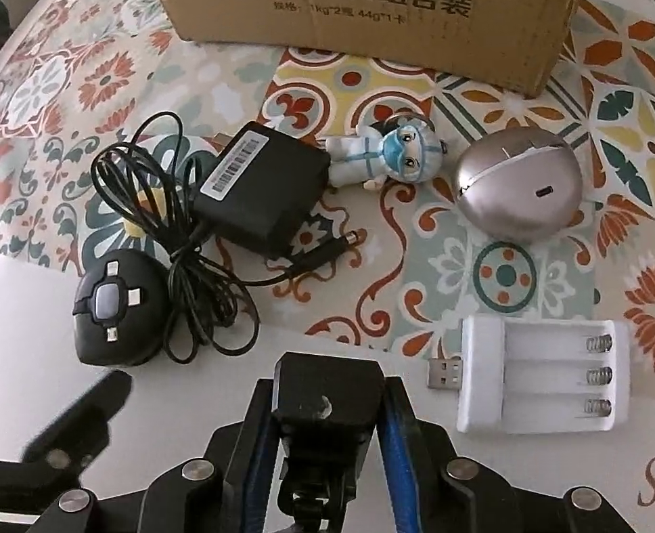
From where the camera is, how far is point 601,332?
149mm

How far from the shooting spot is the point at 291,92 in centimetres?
22.1

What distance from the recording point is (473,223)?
6.70 inches

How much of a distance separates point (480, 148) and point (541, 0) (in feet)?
0.250

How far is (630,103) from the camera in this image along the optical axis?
193 mm

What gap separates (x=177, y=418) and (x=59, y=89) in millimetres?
277

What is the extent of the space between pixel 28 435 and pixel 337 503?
0.644 ft

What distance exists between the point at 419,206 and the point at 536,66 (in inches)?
3.84

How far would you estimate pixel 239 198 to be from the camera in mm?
166

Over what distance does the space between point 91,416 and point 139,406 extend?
0.059 m

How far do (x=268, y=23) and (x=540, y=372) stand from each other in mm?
228

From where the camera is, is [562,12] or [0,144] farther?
[0,144]

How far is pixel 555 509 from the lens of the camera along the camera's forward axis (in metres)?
0.063

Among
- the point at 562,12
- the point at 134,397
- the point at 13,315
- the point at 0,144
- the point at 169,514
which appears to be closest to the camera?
the point at 169,514

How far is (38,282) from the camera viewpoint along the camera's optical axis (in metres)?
0.208

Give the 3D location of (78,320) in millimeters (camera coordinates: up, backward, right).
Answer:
(-24, -168, -115)

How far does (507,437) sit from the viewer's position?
0.151m

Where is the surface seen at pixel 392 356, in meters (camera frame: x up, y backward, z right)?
(-0.037, -0.169, 0.027)

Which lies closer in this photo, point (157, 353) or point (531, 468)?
point (531, 468)

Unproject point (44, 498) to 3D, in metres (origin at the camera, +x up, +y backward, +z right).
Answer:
(-0.067, -0.088, -0.084)

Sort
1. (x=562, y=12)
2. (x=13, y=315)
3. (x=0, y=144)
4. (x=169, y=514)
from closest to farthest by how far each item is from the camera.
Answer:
(x=169, y=514) < (x=562, y=12) < (x=13, y=315) < (x=0, y=144)

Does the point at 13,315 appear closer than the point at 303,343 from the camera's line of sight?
No

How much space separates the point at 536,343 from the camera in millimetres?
153
